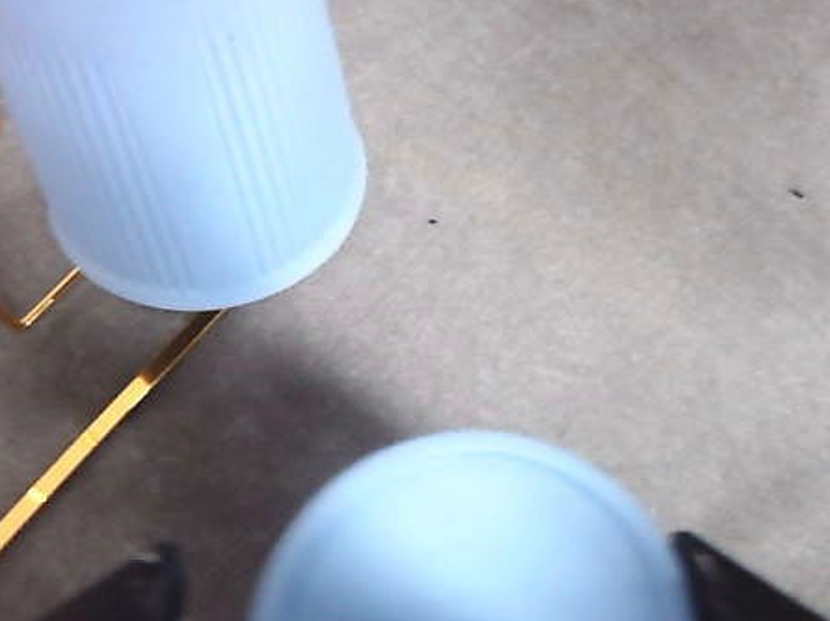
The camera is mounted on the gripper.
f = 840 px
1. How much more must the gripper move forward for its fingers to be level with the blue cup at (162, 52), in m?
about 0.058 metres
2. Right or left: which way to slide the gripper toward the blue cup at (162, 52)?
left
